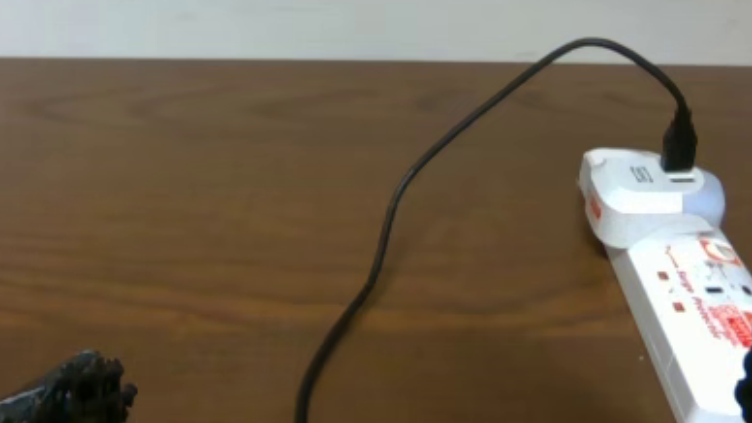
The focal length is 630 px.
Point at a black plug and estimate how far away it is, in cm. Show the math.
Position in the image: (681, 134)
Edges: (676, 171), (683, 107)
Apparent size = √((683 − 676)² + (171 − 107)²) = 64 px
True size ≈ 3.5 cm
Depth = focal length × true size / apparent size = 630 × 3.5 / 64 = 34.5 cm
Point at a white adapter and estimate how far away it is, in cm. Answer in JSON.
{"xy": [698, 303], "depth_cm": 30.7}
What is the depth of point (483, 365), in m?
0.307
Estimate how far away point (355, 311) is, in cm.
33.7
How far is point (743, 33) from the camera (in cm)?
60.7
